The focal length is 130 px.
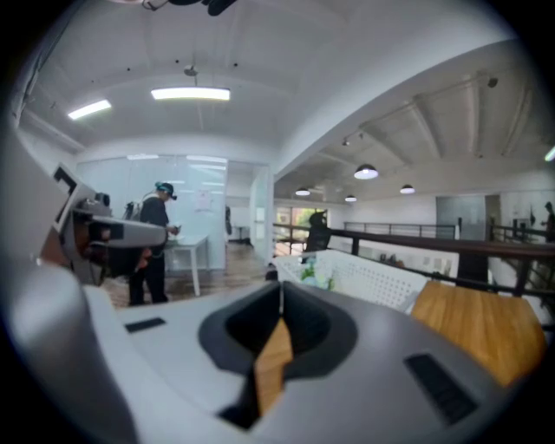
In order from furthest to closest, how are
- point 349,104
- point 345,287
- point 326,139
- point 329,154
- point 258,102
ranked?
point 329,154 > point 258,102 > point 326,139 > point 349,104 > point 345,287

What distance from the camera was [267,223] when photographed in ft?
9.70

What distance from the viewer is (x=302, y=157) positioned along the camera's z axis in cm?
211.4

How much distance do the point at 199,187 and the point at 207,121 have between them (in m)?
1.62

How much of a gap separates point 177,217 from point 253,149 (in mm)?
2271

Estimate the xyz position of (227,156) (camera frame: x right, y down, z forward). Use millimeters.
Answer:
(-1184, -1341, 2639)

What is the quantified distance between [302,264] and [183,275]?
269.6 centimetres

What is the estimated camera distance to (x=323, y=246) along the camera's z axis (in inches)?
44.89

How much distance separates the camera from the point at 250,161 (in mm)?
2832

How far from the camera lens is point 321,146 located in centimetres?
172.9

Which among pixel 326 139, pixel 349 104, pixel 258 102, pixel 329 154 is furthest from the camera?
pixel 329 154

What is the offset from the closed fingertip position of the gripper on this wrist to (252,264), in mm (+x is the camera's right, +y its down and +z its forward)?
(-703, 1156, 3052)

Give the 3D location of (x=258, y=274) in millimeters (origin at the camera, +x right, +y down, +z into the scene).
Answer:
(-452, 1199, 2541)

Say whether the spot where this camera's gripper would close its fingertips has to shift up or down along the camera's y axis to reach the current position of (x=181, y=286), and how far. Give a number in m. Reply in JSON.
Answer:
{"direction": "down", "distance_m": 1.089}

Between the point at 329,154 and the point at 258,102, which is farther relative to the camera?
the point at 329,154

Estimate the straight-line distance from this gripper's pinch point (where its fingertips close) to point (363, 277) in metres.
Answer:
0.40

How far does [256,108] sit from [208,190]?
7.514 feet

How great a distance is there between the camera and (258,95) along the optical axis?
7.353ft

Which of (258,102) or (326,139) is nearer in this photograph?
(326,139)

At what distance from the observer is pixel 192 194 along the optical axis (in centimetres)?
240.8

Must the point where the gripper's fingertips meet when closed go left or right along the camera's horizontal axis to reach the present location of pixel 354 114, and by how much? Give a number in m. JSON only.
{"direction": "right", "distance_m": 0.748}

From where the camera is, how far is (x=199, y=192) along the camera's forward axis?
247.3 cm

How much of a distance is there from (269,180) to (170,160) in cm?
228.9

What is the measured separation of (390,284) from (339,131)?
1.66 metres

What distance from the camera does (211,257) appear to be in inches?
100.07

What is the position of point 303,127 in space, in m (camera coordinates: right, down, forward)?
(0.377, -1.498, 1.937)

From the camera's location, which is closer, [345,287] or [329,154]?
[345,287]
